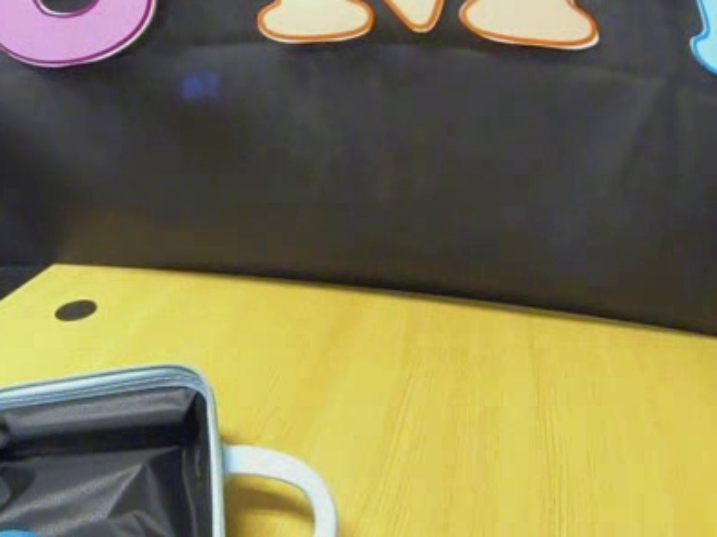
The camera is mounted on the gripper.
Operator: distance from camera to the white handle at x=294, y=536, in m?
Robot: The depth is 0.377 m.
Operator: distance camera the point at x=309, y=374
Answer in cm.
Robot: Somewhere near 58.1 cm.
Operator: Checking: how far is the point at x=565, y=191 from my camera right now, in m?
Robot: Approximately 0.669 m.
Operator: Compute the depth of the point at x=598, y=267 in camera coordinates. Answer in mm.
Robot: Somewhere near 699 mm.
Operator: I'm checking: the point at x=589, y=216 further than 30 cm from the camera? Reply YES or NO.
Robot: YES
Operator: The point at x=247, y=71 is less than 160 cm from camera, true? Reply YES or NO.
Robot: YES
